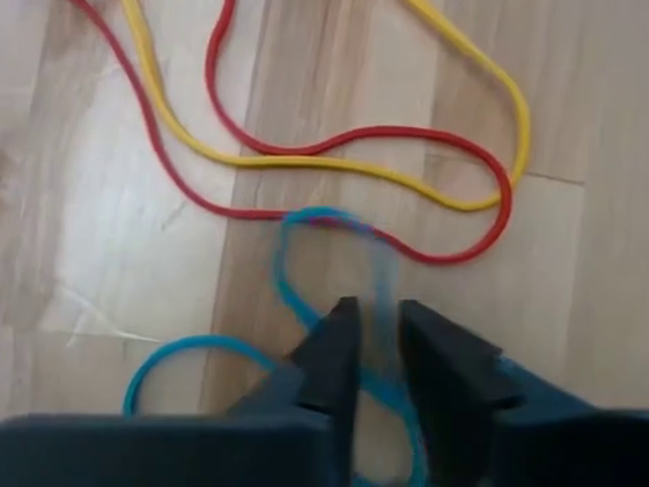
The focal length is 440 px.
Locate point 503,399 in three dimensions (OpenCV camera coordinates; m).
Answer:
(0.024, 0.021, 0.059)

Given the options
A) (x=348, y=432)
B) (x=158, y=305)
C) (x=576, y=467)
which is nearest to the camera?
(x=576, y=467)

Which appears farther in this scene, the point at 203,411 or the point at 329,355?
the point at 203,411

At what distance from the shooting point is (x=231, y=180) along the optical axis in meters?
0.100

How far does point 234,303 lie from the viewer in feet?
0.328

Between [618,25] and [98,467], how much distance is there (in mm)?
149

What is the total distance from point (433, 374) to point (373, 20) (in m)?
0.083

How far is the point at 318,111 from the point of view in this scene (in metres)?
0.104

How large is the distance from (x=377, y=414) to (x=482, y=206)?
57 millimetres

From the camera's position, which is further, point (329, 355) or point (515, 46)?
point (515, 46)

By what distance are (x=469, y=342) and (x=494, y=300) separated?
0.036m

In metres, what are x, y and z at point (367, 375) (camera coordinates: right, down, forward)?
(0.010, 0.031, 0.104)

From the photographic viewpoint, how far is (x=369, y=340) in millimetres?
104

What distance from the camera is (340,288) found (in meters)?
0.104

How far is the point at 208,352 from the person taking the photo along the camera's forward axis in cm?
9.9

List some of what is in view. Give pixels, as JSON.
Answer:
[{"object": "blue rubber band", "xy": [306, 257]}, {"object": "red band", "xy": [345, 135]}, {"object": "yellow band", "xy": [306, 163]}]

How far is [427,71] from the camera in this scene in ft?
0.355

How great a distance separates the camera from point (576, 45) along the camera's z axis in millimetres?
115
